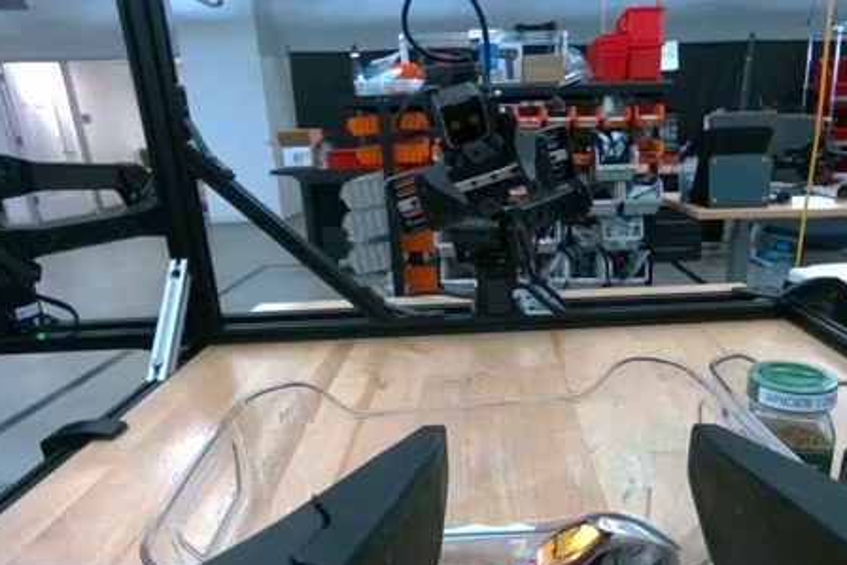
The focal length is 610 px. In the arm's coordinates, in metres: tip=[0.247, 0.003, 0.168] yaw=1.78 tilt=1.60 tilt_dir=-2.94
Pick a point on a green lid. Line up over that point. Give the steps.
Green lid: at (779, 378)
Where the gripper would land: below the image
Gap right in the image ≈ 0.155 m
Gap up in the image ≈ 0.254 m
Image right, in the arm's axes = (cos(yaw), sin(yaw)) = (cos(1.78), sin(1.78)) = (-0.208, 0.978)
Image up, in the arm's axes = (-sin(yaw), cos(yaw)) = (-0.978, -0.208)
Move = gap right * image right + gap up * image up = 0.155 * (-0.208, 0.978) + 0.254 * (-0.978, -0.208) = (-0.281, 0.099) m
New position = tip + move = (0.247, 0.003) + (-0.281, 0.099) = (-0.034, 0.102) m
Distance to move = sqrt((-0.281)^2 + 0.099^2) = 0.298 m
Lined up before the move (within 0.02 m)? 0.298 >= 0.02, so no
